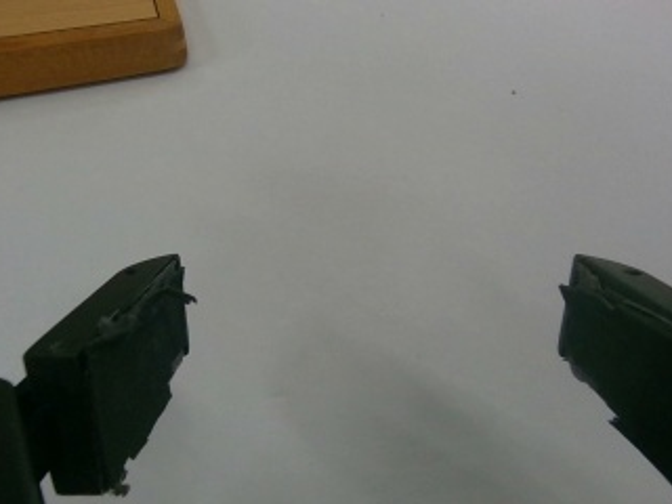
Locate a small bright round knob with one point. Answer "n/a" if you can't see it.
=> n/a
Identify whichever of the spot at (322, 381) and the spot at (320, 118) lies farther from the camera.
=> The spot at (320, 118).
Give the pixel coordinates of the board. Answer "n/a" if you can't see it.
=> (36, 49)
